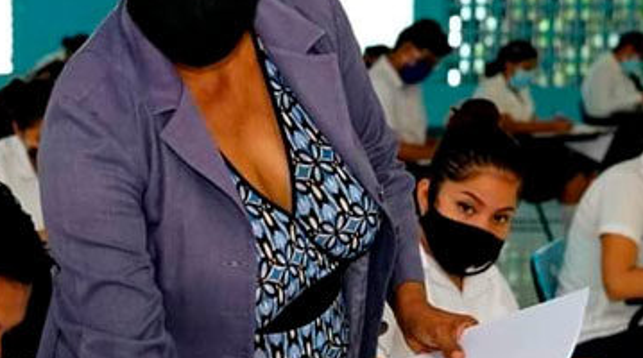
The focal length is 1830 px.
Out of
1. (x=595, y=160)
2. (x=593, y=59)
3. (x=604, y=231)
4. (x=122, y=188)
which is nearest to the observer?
(x=122, y=188)

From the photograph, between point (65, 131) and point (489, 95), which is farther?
point (489, 95)

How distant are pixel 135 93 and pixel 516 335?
1.97ft

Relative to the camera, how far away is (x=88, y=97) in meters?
1.89

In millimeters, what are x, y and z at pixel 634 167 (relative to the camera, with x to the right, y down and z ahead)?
(753, -28, 4484)

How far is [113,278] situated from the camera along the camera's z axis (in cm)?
181

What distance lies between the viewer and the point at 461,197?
125 inches

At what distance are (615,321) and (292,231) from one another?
8.50 feet

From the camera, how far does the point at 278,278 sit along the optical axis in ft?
6.49

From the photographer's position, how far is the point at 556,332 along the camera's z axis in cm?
220

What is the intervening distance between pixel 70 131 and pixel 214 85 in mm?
218

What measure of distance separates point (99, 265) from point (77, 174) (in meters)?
0.10

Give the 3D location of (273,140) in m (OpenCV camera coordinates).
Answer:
(-0.05, -0.04, 2.04)

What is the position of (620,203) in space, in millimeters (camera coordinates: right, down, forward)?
(706, 58, 4401)

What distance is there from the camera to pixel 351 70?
86.7 inches

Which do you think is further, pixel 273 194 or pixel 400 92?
pixel 400 92

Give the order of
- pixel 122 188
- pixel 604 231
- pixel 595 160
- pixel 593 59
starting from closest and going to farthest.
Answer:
pixel 122 188 < pixel 604 231 < pixel 595 160 < pixel 593 59

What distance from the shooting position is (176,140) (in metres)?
1.90

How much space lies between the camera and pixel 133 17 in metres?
1.95

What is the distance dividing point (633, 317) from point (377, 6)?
933 centimetres

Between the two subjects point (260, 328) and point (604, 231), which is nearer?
point (260, 328)

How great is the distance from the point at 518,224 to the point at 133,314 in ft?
27.5

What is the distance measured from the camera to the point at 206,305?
6.28ft
